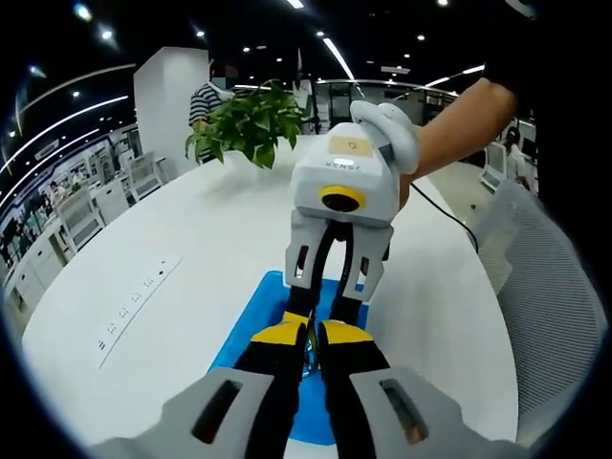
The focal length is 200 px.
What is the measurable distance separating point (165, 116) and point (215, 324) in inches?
129.01

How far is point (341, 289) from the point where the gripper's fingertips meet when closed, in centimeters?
4.2

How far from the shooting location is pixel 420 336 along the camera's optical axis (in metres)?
0.20

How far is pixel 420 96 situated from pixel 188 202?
20.742 feet

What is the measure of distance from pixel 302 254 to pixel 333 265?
162 mm

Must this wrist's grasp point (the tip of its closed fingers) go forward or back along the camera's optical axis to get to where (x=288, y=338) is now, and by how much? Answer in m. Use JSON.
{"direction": "back", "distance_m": 0.028}

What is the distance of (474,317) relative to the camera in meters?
0.19

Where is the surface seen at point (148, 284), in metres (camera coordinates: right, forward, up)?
(-0.303, 0.279, -0.100)

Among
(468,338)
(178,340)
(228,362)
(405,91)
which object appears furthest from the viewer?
(405,91)

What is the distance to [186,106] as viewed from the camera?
2229 millimetres

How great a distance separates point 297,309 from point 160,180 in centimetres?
296.9

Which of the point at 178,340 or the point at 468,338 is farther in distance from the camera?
the point at 178,340

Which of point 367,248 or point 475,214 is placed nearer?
point 367,248

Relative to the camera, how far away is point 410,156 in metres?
0.10

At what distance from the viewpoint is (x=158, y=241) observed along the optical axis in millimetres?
398

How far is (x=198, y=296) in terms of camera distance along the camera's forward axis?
26.6cm

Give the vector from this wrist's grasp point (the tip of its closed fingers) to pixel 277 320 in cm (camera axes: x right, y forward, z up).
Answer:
(-4.4, 11.5, -5.2)

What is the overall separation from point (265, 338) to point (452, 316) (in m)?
0.26

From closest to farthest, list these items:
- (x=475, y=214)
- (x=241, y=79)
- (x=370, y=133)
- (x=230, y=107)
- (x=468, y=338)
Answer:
(x=370, y=133)
(x=468, y=338)
(x=230, y=107)
(x=475, y=214)
(x=241, y=79)

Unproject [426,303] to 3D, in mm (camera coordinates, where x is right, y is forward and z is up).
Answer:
(160, 233, -100)

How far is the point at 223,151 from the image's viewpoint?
573 millimetres

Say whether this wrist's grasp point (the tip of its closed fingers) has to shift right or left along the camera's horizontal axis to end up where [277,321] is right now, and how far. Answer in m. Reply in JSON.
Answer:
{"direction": "left", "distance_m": 0.044}

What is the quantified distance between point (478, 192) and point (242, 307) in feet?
11.81

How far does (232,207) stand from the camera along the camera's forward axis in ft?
1.70

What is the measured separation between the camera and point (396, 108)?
10.3 cm

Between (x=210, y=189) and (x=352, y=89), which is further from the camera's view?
(x=352, y=89)

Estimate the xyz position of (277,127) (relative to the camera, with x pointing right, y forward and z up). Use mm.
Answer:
(-98, 548, 310)
